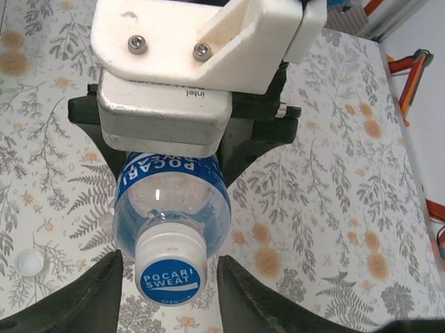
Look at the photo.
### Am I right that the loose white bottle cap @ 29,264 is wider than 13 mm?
Yes.

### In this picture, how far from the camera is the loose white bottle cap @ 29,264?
39.3 cm.

